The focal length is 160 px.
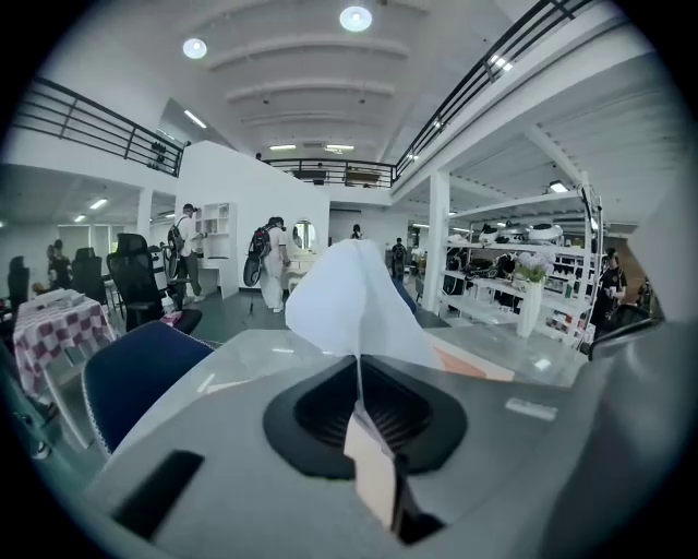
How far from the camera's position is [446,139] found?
1.765 meters

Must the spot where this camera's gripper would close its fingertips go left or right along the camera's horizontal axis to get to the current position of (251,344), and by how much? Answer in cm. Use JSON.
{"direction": "left", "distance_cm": 30.5}

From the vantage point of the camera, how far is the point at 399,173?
14.934ft

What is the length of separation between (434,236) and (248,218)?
3588 mm

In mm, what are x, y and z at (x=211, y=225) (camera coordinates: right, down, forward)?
(-3057, -1101, 2821)

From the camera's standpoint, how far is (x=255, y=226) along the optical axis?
304.3 cm

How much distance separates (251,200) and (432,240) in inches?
141.62

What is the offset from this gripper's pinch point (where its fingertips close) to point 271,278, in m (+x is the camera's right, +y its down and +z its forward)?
(-1.257, -0.016, 2.249)

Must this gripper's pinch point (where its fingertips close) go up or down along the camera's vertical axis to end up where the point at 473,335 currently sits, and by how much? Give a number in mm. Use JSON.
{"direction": "down", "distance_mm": 165}

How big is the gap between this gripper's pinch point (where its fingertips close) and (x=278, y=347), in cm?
41.0

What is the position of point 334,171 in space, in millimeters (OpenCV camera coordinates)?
(-576, -3232, 4575)

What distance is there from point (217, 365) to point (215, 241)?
382.6cm

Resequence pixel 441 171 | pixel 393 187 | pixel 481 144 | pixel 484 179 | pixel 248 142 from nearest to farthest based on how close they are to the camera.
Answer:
pixel 481 144
pixel 441 171
pixel 484 179
pixel 393 187
pixel 248 142

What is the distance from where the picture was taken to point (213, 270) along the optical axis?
9.665ft

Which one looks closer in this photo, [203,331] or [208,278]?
[203,331]

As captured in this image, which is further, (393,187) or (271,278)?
(393,187)

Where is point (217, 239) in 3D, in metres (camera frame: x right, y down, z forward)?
(-2.903, -0.792, 2.911)

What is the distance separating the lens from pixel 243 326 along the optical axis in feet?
6.159

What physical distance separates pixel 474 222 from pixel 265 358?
122.37 inches

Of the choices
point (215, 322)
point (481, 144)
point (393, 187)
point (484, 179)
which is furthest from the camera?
point (393, 187)

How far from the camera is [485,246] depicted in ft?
4.948

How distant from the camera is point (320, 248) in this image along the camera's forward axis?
128.08 inches

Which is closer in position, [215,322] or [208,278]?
[215,322]

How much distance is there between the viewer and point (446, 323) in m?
2.164

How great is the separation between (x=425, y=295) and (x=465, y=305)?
28.83 inches

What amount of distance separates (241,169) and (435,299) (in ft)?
15.269

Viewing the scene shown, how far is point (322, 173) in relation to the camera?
14.917ft
